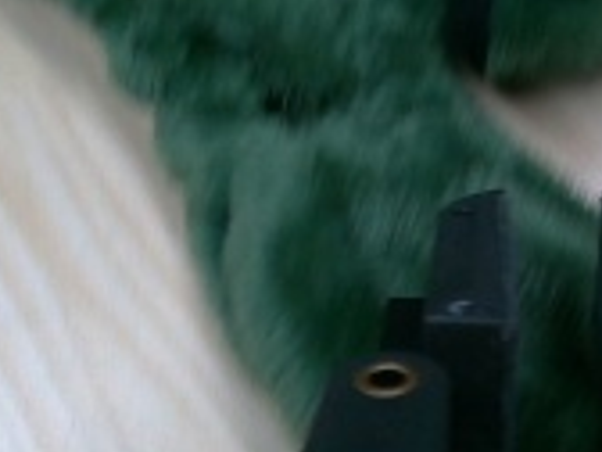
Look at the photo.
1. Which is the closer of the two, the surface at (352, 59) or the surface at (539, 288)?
The surface at (539, 288)
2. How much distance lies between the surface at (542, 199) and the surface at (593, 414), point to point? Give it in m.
0.040m
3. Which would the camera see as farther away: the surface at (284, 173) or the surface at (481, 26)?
The surface at (481, 26)
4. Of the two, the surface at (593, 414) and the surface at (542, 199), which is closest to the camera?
The surface at (593, 414)
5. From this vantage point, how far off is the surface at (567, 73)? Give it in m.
0.152m
